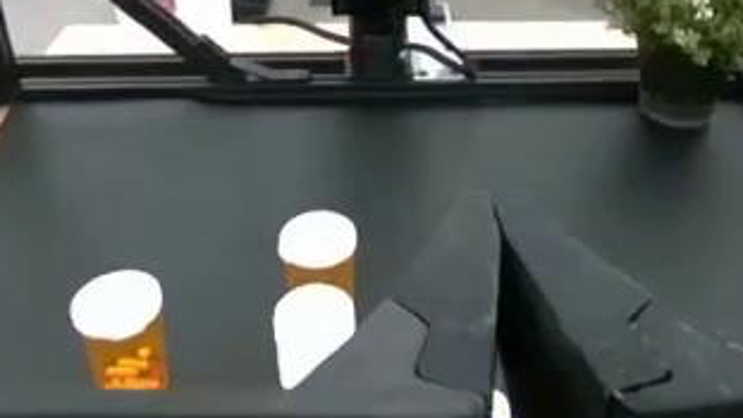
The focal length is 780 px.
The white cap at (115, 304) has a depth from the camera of 16in.
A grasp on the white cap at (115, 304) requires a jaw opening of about 2in.
